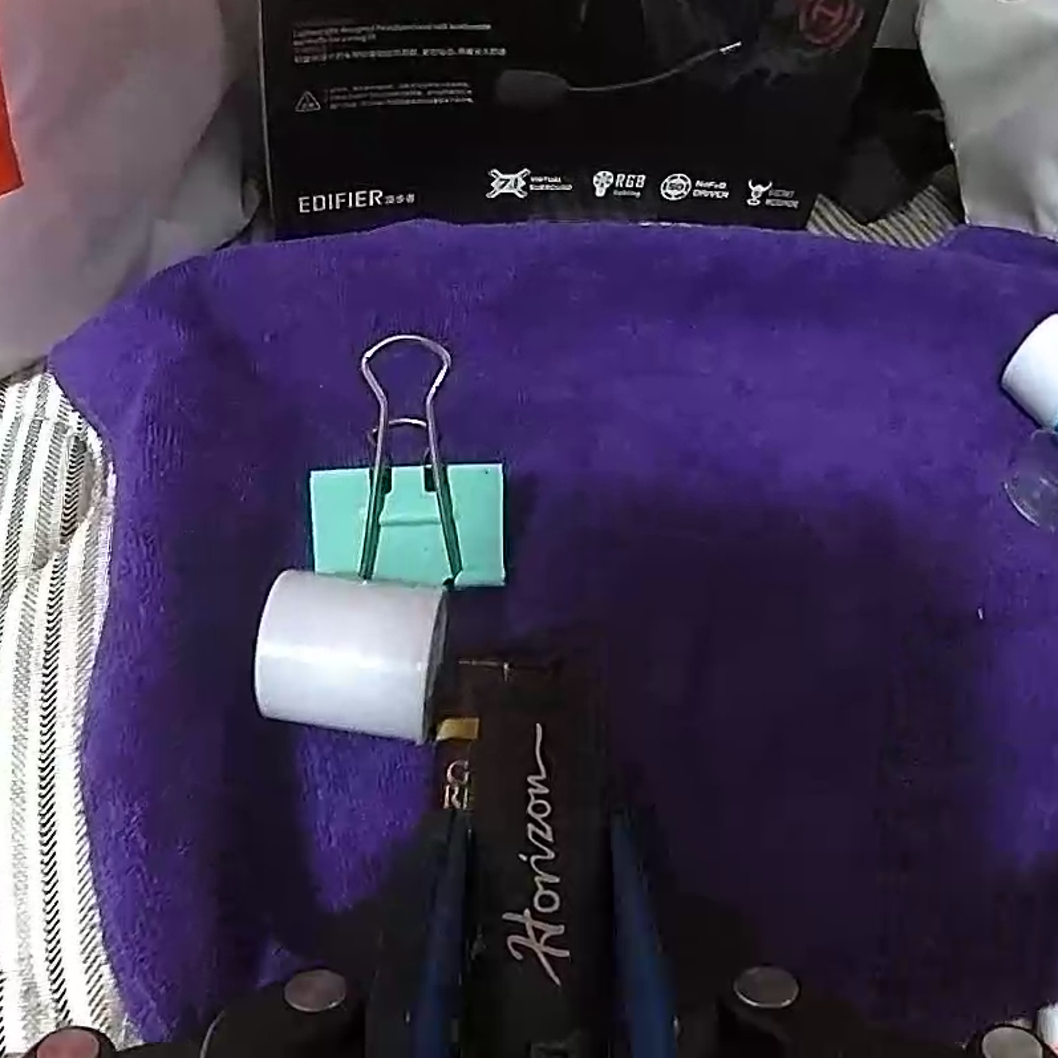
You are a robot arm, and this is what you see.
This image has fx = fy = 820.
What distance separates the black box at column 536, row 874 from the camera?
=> 112 mm
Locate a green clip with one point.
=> column 410, row 529
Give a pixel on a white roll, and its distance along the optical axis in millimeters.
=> column 351, row 655, 139 mm
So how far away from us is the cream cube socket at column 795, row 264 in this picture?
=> cream cube socket not visible
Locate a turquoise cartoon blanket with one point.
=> not in the image
